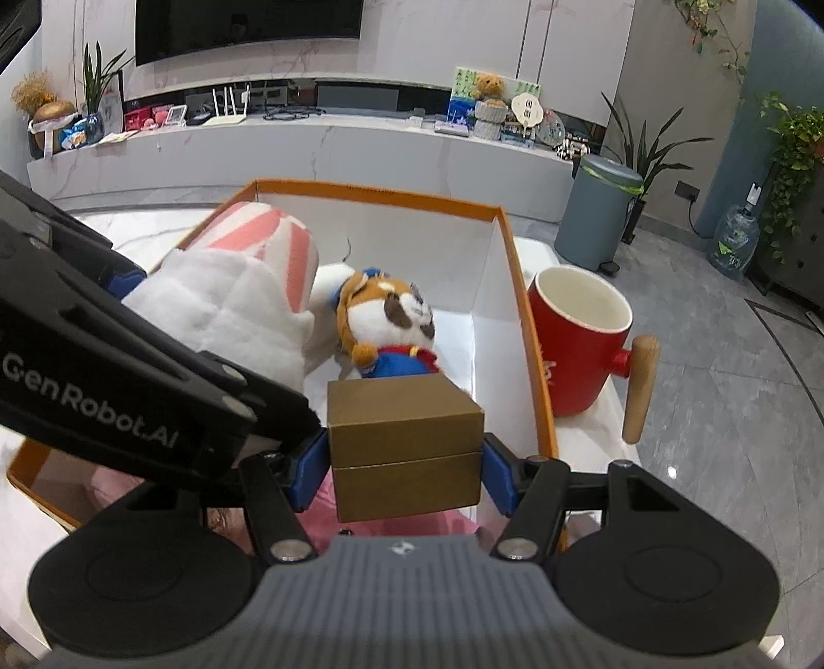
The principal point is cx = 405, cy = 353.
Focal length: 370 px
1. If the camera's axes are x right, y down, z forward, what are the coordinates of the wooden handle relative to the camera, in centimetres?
(16.6, 0.5, 22.2)
